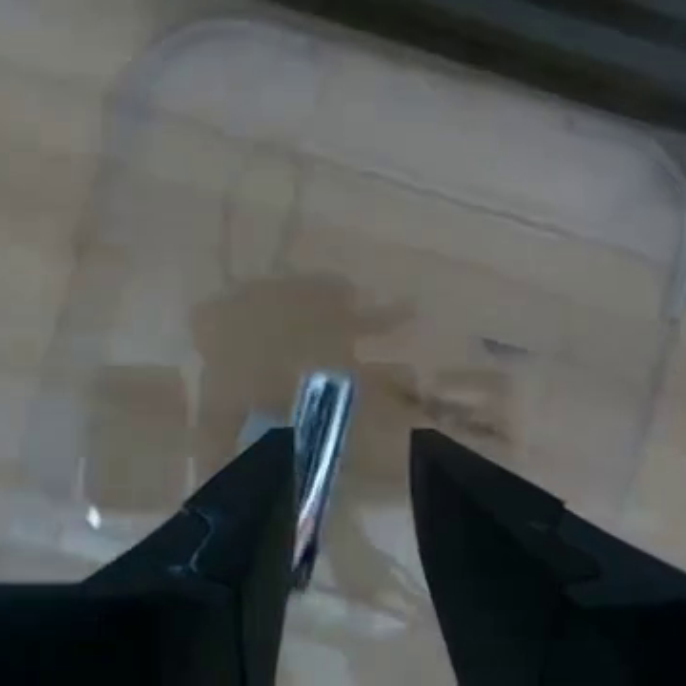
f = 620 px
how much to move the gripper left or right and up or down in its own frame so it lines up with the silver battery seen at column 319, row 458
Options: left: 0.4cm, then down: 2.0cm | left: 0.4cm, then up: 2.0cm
left: 0.4cm, then down: 2.0cm
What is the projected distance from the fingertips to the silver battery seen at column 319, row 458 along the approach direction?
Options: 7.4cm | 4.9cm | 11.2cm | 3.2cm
3.2cm
